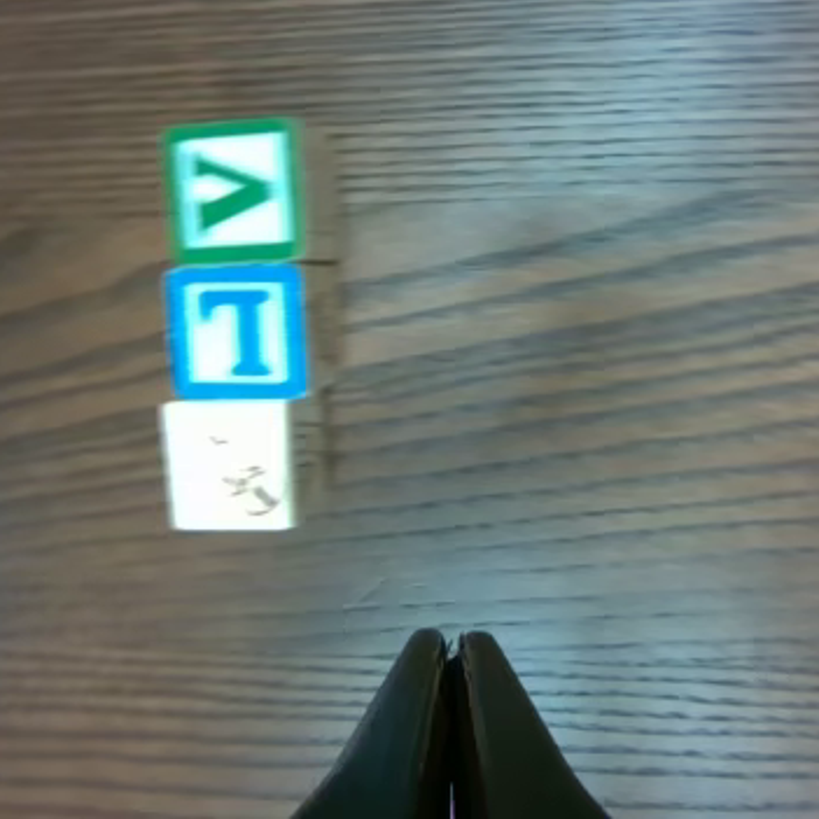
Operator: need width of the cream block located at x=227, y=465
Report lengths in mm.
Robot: In reality, the cream block located at x=227, y=465 is 30 millimeters wide.
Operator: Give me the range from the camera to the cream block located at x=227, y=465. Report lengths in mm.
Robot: The cream block located at x=227, y=465 has a depth from the camera of 172 millimeters.
